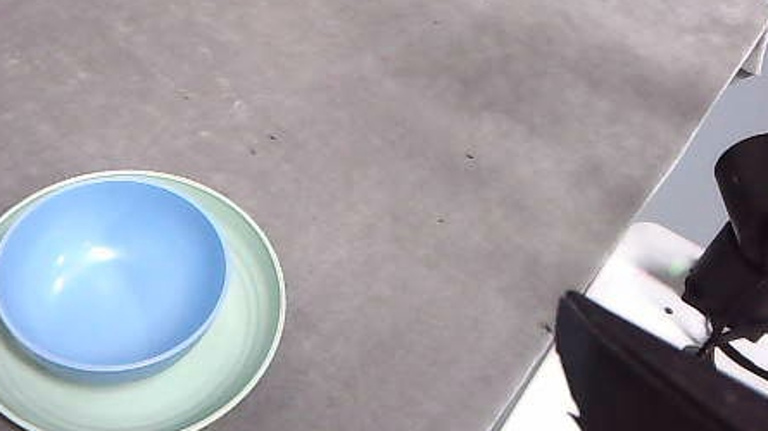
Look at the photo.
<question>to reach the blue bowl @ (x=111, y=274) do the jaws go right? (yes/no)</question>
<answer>No</answer>
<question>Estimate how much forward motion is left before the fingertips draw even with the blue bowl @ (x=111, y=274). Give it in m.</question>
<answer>That'd be 0.347 m.</answer>
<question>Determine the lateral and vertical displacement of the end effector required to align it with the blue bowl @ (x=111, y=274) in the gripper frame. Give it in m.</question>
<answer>Move 0.106 m left and 0.200 m down.</answer>
